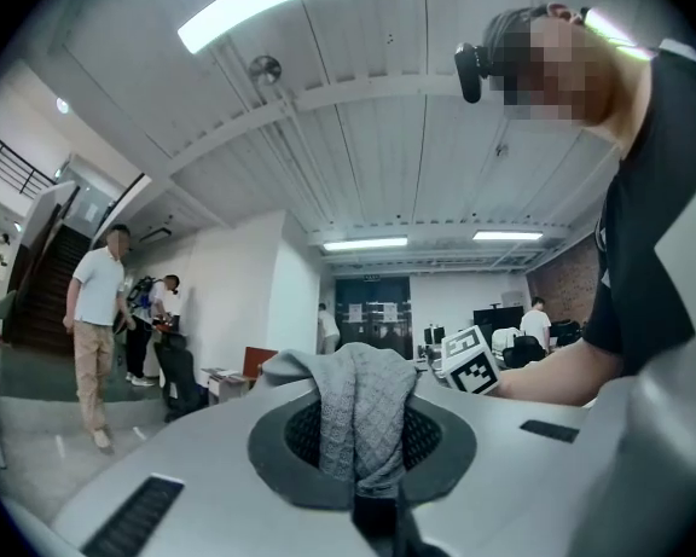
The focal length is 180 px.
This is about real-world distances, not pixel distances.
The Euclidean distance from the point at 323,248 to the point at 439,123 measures 290.6 centimetres.
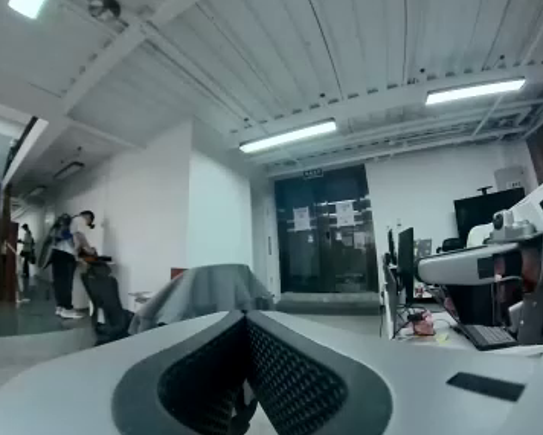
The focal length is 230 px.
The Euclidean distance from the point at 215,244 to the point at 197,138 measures 141.2 centimetres.
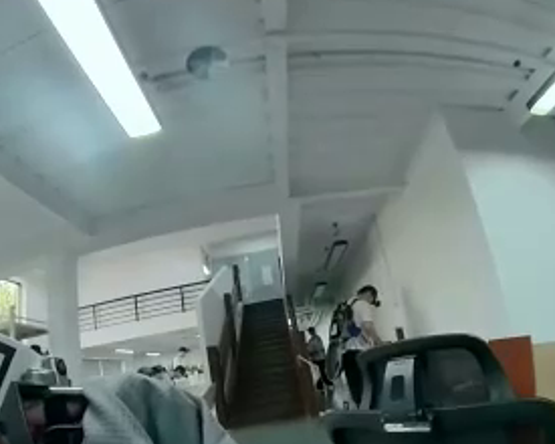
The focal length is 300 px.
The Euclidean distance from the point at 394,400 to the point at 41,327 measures 352.3 centimetres.
